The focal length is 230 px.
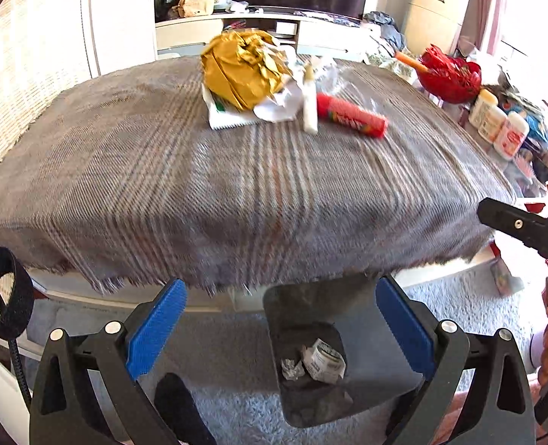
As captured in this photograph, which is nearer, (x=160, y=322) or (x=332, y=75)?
(x=160, y=322)

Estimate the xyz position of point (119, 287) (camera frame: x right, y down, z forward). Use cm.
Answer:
(-20.4, 8.8, 25.2)

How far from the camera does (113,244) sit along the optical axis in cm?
18.2

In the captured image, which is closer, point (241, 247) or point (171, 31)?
point (241, 247)

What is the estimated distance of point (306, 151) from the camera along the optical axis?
0.22m

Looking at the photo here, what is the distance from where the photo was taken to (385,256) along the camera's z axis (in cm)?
26.4

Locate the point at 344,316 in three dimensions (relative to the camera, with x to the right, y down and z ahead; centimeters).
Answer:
(14.2, 19.4, 43.7)

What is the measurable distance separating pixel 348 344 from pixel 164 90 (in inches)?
23.08

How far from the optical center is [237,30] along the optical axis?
3.829ft

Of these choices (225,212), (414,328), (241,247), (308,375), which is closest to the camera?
(414,328)

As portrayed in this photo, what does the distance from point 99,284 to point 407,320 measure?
1.055 ft

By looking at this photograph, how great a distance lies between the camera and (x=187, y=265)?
0.22 metres

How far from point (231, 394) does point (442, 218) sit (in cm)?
48.0

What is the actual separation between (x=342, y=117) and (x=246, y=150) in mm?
120

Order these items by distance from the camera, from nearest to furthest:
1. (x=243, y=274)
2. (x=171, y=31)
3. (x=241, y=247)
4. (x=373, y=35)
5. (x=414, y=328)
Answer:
(x=414, y=328)
(x=241, y=247)
(x=243, y=274)
(x=171, y=31)
(x=373, y=35)

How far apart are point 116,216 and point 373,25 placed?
80.42 inches

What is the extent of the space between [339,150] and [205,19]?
4.958 ft

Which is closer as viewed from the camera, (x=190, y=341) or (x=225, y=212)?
(x=225, y=212)

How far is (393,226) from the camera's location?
0.21 m

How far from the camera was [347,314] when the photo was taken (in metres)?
0.43

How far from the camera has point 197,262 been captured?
0.713 ft

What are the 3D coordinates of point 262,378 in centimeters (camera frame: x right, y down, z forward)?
(-2.6, 32.0, 40.1)

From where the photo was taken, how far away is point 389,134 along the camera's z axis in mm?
259
